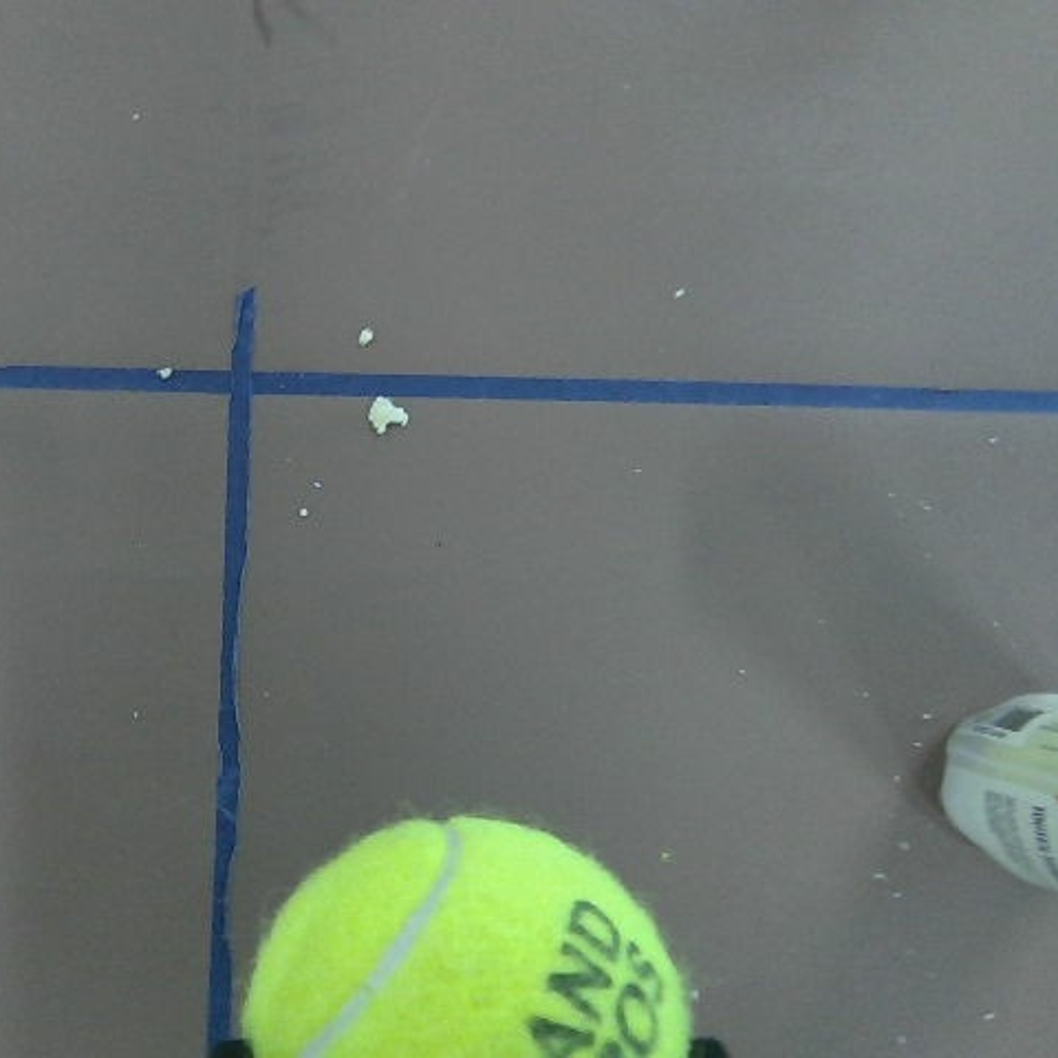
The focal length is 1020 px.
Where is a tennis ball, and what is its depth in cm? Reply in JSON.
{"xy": [461, 937], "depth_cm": 13.4}
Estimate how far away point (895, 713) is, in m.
0.402
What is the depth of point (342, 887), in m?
0.149
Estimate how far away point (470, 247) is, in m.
0.400
